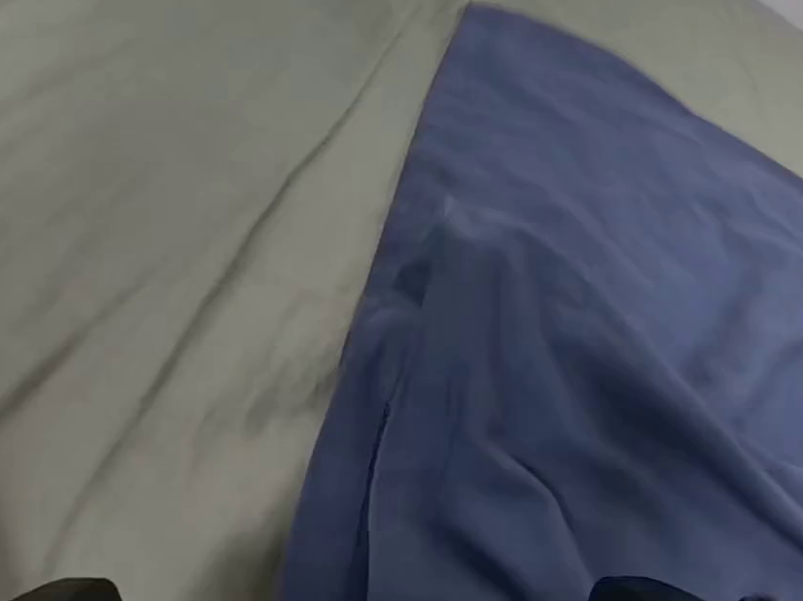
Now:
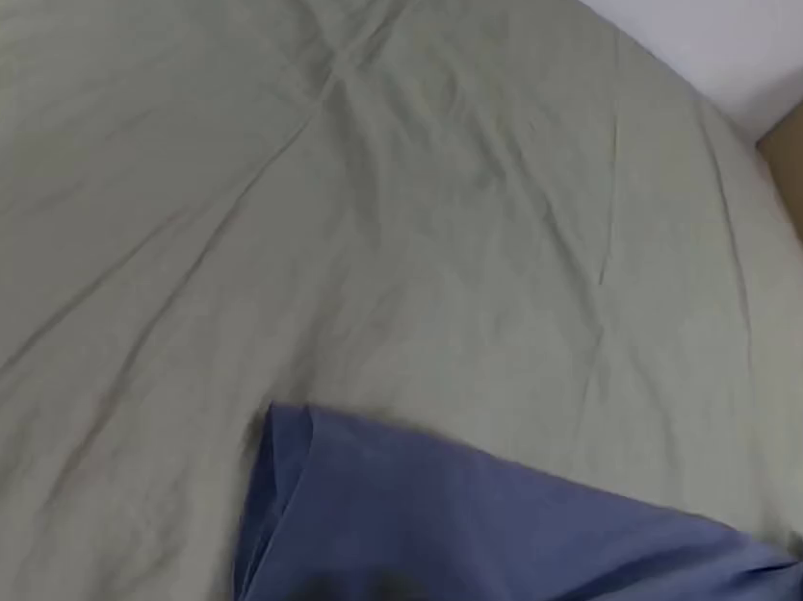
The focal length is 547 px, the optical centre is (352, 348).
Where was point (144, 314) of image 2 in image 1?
[90, 465]
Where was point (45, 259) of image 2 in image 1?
out of view
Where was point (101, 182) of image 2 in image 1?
[35, 234]
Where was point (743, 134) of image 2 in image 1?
out of view
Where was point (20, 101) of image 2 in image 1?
out of view
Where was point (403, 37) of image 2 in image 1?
out of view
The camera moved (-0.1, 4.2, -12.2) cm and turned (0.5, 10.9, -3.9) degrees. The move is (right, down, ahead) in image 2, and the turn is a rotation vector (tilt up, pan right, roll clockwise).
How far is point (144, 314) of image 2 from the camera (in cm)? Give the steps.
In image 1: (90, 465)
Lens distortion: too large to triangulate
Estimated depth: about 24.0 cm
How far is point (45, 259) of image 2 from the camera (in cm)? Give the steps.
In image 1: out of view, so can't triangulate
Estimated depth: about 23.2 cm
